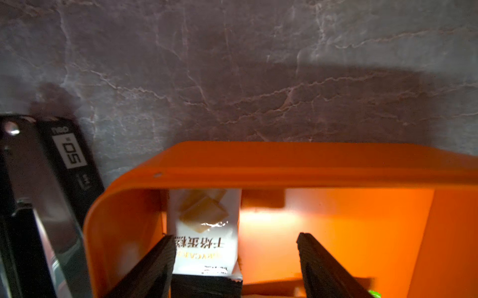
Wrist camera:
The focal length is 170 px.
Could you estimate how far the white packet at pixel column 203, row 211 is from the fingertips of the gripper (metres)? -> 0.025
